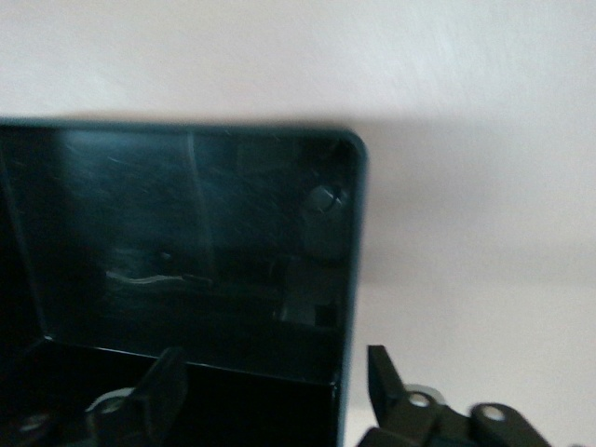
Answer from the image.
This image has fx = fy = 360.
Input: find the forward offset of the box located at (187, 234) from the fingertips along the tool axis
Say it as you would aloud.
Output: eleven centimetres
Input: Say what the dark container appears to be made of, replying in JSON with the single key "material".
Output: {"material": "plastic"}
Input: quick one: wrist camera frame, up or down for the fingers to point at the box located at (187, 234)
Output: up
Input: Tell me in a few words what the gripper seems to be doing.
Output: Possibly gripping the container's side wall
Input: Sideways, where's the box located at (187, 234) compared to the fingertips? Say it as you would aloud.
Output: left: seven centimetres
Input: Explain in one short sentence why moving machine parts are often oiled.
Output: Oil reduces friction and wear between the parts.
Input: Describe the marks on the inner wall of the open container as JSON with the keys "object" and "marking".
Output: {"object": "container inner wall", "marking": "light scratches and scuffs"}
